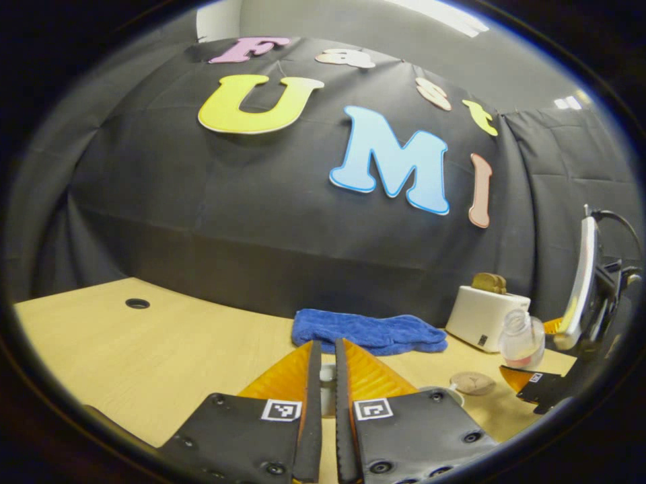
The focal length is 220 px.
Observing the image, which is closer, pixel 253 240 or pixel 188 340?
pixel 188 340

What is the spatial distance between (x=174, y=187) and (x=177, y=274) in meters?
0.267

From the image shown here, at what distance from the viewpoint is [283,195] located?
51.8 centimetres

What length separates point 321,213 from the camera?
53.3 centimetres

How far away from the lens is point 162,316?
32.6 centimetres

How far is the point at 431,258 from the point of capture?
22.76 inches

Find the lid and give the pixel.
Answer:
[329,393]

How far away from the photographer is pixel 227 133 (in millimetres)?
482

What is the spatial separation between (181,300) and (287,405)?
1.759 feet

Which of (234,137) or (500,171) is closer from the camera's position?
(234,137)

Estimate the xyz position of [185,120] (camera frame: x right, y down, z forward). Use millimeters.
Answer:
(-415, -422, 450)

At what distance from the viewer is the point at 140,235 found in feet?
1.466

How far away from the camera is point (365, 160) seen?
1.822ft

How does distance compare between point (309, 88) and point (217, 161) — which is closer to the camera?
point (217, 161)

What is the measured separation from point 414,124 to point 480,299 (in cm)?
67.5

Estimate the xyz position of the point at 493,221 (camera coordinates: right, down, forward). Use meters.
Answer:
(0.655, -0.097, 0.634)

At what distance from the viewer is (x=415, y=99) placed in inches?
24.34

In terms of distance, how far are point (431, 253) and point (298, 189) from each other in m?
0.427
